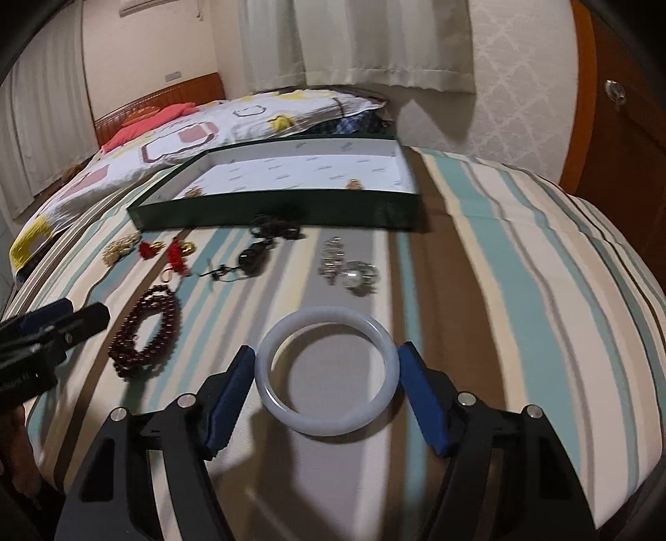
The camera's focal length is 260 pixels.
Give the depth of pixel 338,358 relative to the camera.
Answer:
Approximately 13.5 centimetres
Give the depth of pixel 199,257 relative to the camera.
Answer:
Approximately 21.0 centimetres
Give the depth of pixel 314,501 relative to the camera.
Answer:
Approximately 8.3 centimetres
